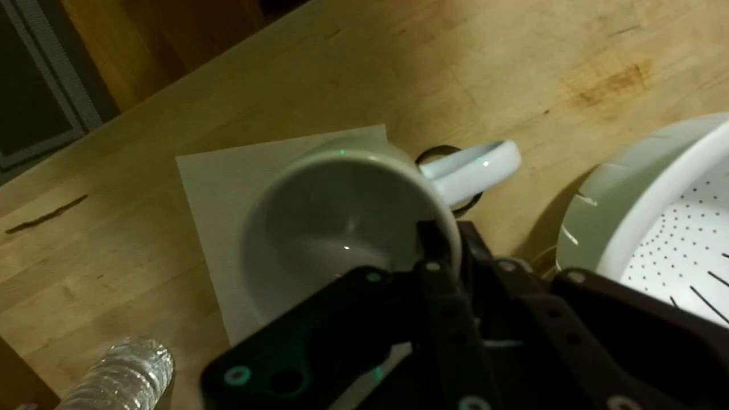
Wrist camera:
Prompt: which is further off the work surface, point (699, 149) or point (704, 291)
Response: Point (699, 149)

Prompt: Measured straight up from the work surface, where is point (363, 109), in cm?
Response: 0.0 centimetres

